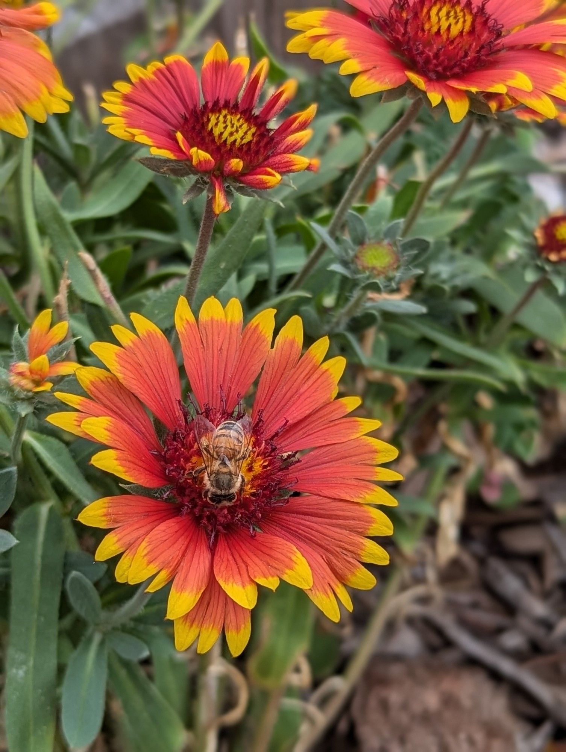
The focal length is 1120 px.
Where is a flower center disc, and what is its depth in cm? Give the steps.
Position in the image: (249, 491)
Endpoints: (165, 470), (288, 492)
Apparent span = √((288 - 165)² + (492 - 470)²) = 125 px
True span ≈ 2.0 cm
Depth = focal length × true span / apparent span = 1120 × 2.0 / 125 = 17.9 cm
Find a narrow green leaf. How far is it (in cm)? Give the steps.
Position in the image: (62, 239)
Endpoints: (35, 167), (96, 303)
Apparent span = √((96 - 35)² + (303 - 167)²) = 149 px
True span ≈ 2.8 cm
Depth = focal length × true span / apparent span = 1120 × 2.8 / 149 = 21.0 cm
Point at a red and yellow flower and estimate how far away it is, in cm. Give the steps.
Position in the image: (277, 469)
Endpoints: (132, 316), (337, 619)
Apparent span = √((337 - 132)² + (619 - 316)²) = 366 px
True span ≈ 5.7 cm
Depth = focal length × true span / apparent span = 1120 × 5.7 / 366 = 17.4 cm
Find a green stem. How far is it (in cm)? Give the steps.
Position in the image: (357, 188)
Endpoints: (292, 288), (415, 100)
Apparent span = √((415 - 292)² + (288 - 100)²) = 225 px
True span ≈ 3.9 cm
Depth = focal length × true span / apparent span = 1120 × 3.9 / 225 = 19.4 cm
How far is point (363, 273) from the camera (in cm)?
20.0
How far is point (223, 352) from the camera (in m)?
0.18
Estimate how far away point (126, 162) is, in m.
0.24
